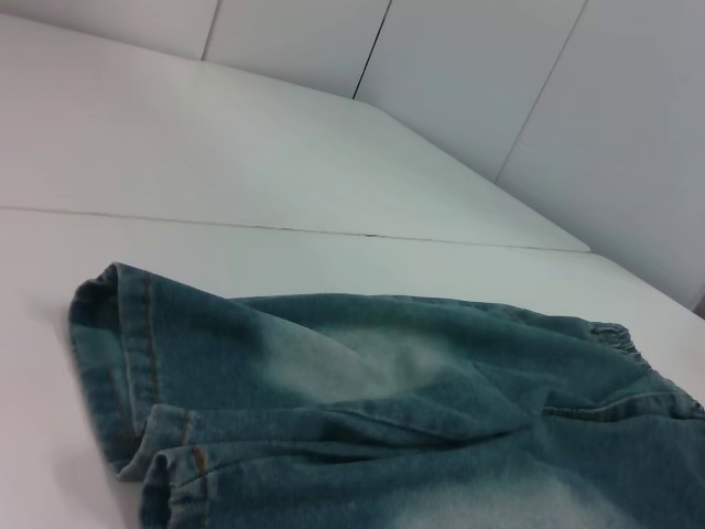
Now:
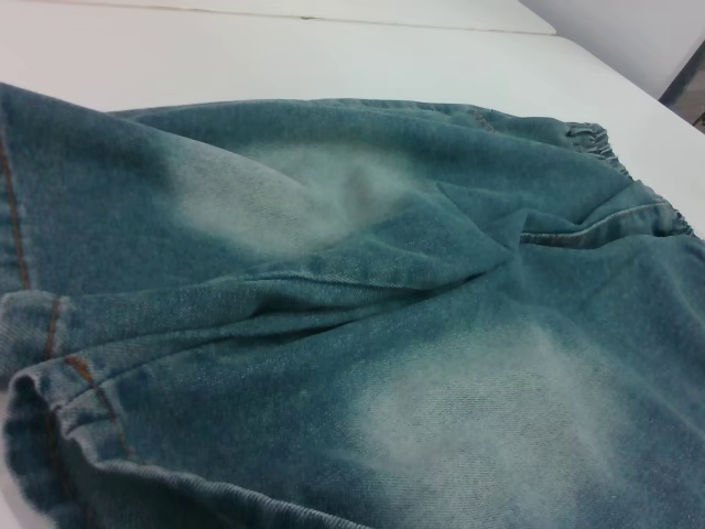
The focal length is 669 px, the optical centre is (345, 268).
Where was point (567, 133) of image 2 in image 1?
[592, 331]
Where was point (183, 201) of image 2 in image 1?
[271, 362]
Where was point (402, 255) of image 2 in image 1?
[438, 409]
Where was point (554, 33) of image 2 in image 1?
[588, 251]
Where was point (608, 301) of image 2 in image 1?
[626, 469]
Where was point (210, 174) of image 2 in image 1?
[292, 344]
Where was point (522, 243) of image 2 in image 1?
[546, 414]
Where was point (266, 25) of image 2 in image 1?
[339, 242]
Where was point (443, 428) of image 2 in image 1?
out of view
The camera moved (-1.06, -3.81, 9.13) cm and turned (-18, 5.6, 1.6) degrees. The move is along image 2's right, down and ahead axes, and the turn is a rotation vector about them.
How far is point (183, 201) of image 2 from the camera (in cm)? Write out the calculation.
In image 1: (271, 362)
Lens distortion: small
With the camera's turn undone = (271, 362) rotated by (18, -5.6, -1.6) degrees = (203, 153)
Parallax in y = 153 - 201 = -48 px
Pixels from centre = 153 - 268 = -115 px
Depth = (focal length · move down - pixels from centre · move ahead) / parallax = (669 · (-3.81) - (-115) · 9.13) / (-48) = (-2548.89 - (-1049.95)) / (-48) = -1498.94 / (-48) = 31.2 cm
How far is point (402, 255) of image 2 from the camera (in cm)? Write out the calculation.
In image 1: (438, 409)
Lens distortion: small
With the camera's turn undone = (438, 409) rotated by (18, -5.6, -1.6) degrees = (371, 194)
Parallax in y = 194 - 255 = -61 px
Pixels from centre = 194 - 268 = -74 px
Depth = (focal length · move down - pixels from centre · move ahead) / parallax = (669 · (-3.81) - (-74) · 9.13) / (-61) = (-2548.89 - (-675.62)) / (-61) = -1873.27 / (-61) = 30.7 cm
